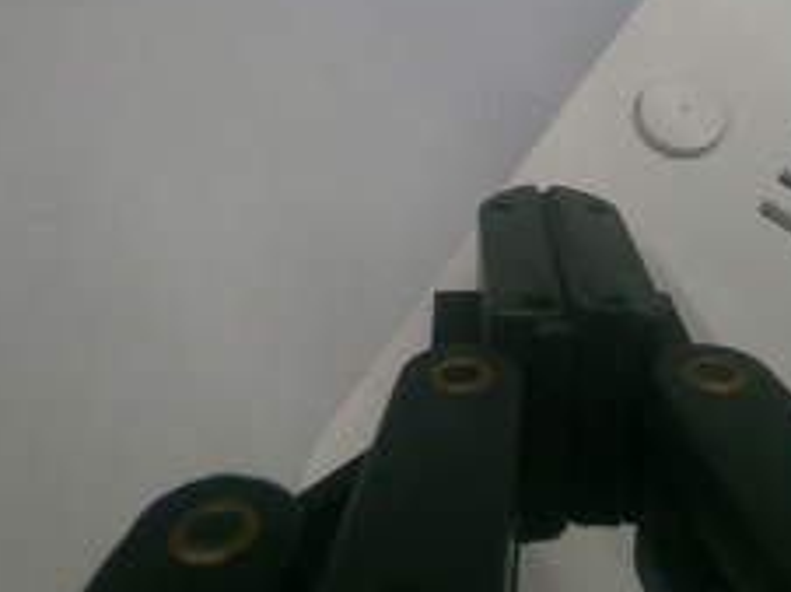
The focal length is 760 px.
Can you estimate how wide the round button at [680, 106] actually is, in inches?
0.6 in
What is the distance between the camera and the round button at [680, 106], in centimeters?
12.3 cm
